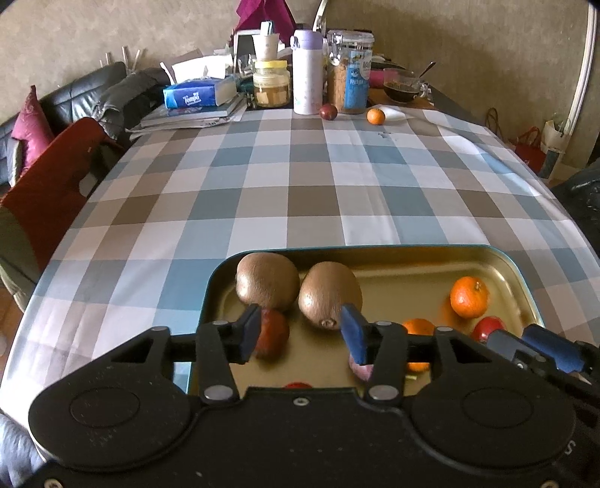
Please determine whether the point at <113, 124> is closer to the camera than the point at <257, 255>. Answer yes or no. No.
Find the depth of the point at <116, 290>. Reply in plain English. 25.8 cm from the camera.
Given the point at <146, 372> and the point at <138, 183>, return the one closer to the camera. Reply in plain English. That would be the point at <146, 372>.
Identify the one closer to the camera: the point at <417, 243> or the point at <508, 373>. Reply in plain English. It looks like the point at <508, 373> is nearer.
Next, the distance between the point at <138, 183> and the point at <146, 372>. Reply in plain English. That's roughly 43.4 cm.
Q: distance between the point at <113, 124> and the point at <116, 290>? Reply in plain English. Best guess: 65.6 cm.
